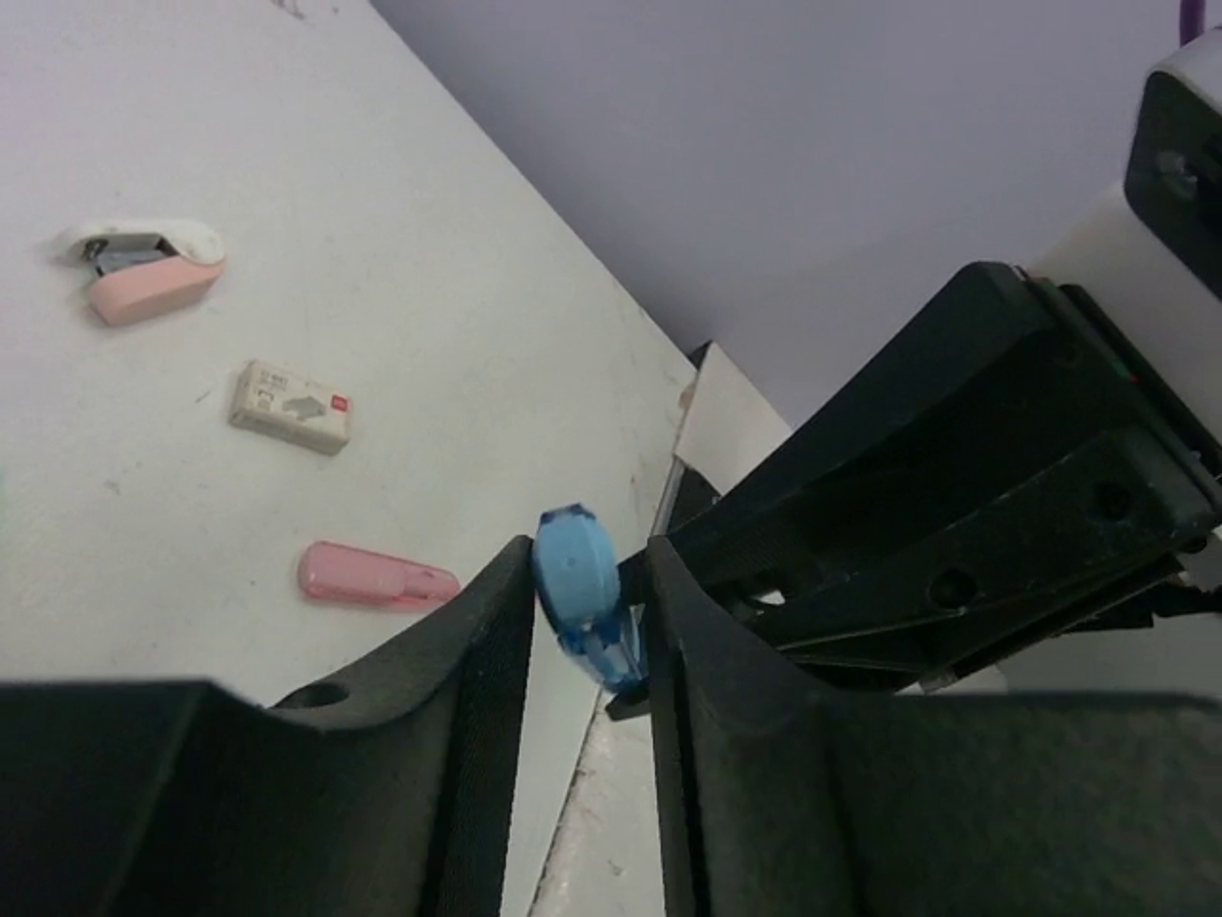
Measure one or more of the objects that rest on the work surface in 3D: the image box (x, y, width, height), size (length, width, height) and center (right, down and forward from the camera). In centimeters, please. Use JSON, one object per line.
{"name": "pink and white stapler", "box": [61, 220, 164, 105], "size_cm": [5.8, 4.3, 2.7], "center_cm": [-21.5, -8.4, 34.8]}
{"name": "white rectangular eraser", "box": [229, 361, 122, 94], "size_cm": [5.4, 3.0, 1.7], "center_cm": [-16.2, -2.3, 37.5]}

